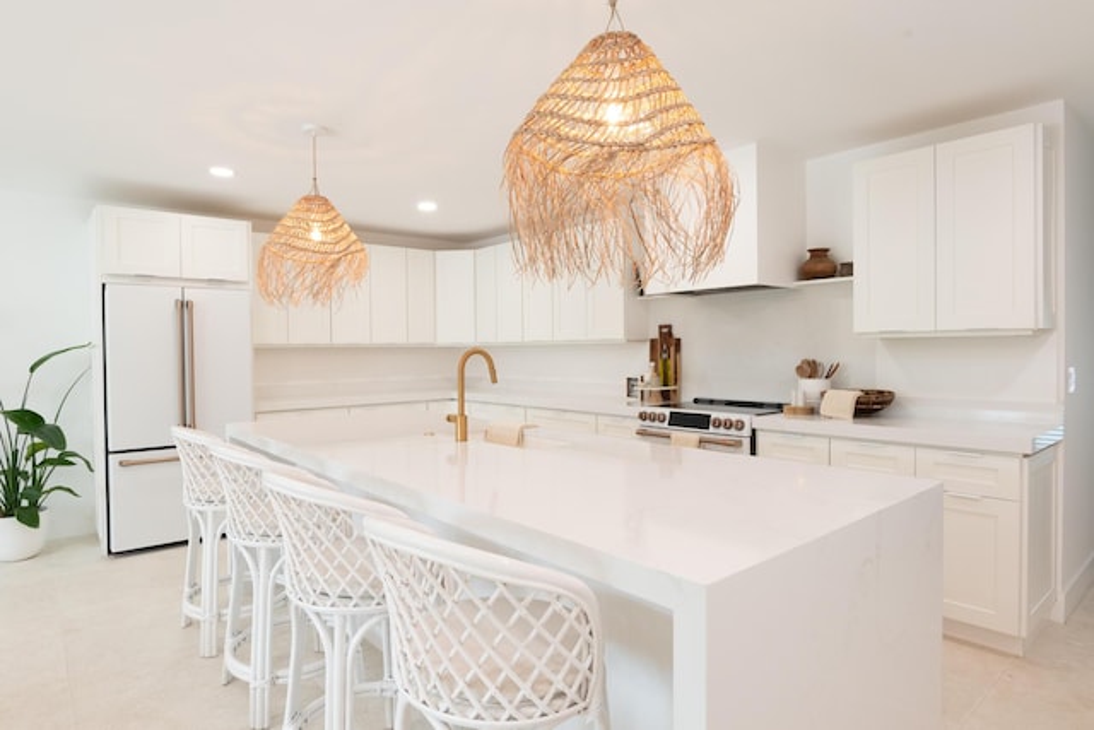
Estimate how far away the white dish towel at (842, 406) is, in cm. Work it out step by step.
Edge pixels: (819, 404), (856, 404)
True size ≈ 19.0 cm
Size in the image = 856 - 819 = 37 px
Focal length ≈ 660 px
Depth = focal length · true size / size in the image = 660 · 19.0 / 37 = 338.9 cm
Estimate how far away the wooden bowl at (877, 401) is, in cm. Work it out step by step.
Edge pixels: (855, 401), (893, 401)
True size ≈ 19.8 cm
Size in the image = 893 - 855 = 38 px
Depth = focal length · true size / size in the image = 660 · 19.8 / 38 = 343.9 cm
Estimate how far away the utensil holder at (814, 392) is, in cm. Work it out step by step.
Edge pixels: (797, 386), (830, 386)
True size ≈ 18.7 cm
Size in the image = 830 - 797 = 33 px
Depth = focal length · true size / size in the image = 660 · 18.7 / 33 = 374.0 cm
